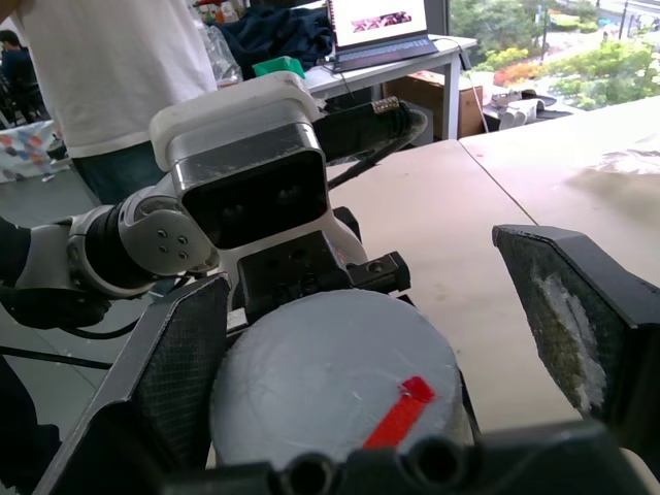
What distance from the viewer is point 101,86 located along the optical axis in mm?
887

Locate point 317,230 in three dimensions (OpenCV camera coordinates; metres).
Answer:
(-0.003, -0.006, 0.144)

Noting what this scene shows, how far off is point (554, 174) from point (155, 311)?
1.812ft

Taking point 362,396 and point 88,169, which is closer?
point 362,396

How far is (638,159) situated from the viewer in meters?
0.48

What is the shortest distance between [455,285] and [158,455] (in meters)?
0.36

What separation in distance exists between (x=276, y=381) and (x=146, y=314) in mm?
28

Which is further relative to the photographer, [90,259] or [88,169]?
[88,169]

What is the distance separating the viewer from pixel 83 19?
0.84m

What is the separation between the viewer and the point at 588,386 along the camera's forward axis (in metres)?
0.07

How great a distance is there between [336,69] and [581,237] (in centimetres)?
124.8

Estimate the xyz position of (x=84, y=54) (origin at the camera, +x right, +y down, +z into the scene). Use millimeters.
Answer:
(-518, -418, 865)

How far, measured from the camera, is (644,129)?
56.6cm

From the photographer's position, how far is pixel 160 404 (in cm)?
6.5

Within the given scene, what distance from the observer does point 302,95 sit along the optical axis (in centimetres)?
12.4

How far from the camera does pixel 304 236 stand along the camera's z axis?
14.0 centimetres

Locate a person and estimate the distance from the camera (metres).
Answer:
(114, 72), 0.882 metres
